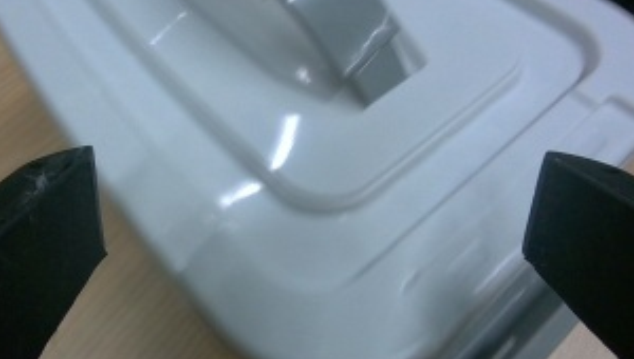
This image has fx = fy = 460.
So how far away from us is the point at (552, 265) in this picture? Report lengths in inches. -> ~3.5 in
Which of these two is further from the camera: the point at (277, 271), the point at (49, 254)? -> The point at (277, 271)
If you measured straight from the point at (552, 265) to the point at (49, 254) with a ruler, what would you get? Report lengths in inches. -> ~3.4 in
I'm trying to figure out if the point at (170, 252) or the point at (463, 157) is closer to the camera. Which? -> The point at (170, 252)
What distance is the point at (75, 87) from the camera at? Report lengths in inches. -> ~5.5 in
